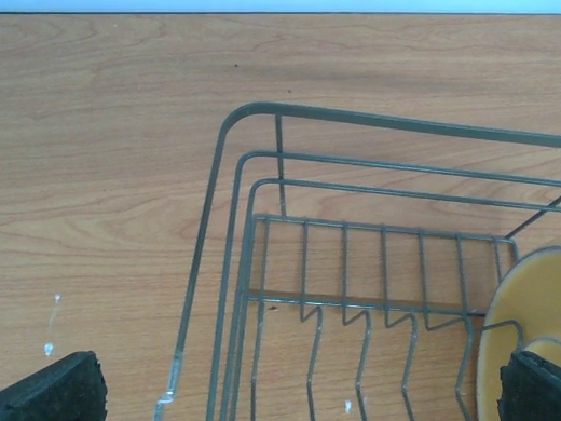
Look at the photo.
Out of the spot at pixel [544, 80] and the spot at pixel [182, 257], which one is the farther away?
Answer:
The spot at pixel [544, 80].
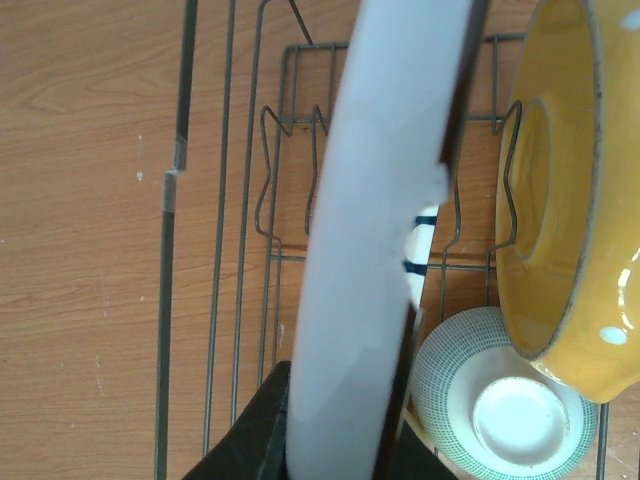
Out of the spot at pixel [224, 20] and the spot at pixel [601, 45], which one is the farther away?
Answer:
The spot at pixel [224, 20].
